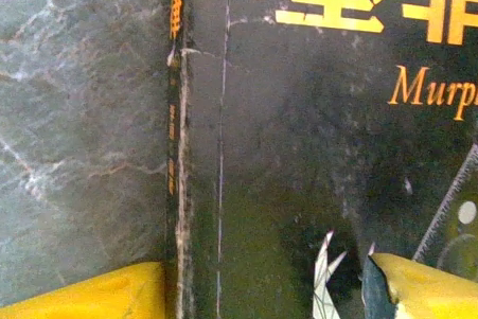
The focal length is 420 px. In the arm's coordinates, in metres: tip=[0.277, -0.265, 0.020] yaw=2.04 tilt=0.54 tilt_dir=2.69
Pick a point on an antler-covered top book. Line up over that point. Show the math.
Antler-covered top book: pixel (390, 78)
Going straight down, the gripper lands at: (271, 277)
Error right in the picture ≈ 0.029 m
Error up in the picture ≈ 0.044 m
Picture right, in the arm's axes = (cos(yaw), sin(yaw)) = (cos(2.04), sin(2.04)) = (-0.452, 0.892)
Picture up, in the arm's axes = (-sin(yaw), cos(yaw)) = (-0.892, -0.452)
Move = error right × picture right + error up × picture up = 0.029 × (-0.452, 0.892) + 0.044 × (-0.892, -0.452) = (-0.052, 0.006) m
Target = tip + move = (0.277, -0.265) + (-0.052, 0.006) = (0.225, -0.259) m
Distance to move = √((-0.052)² + 0.006²) = 0.052 m
Lined up before the move (within 0.02 m)? 0.052 ≥ 0.02, so no
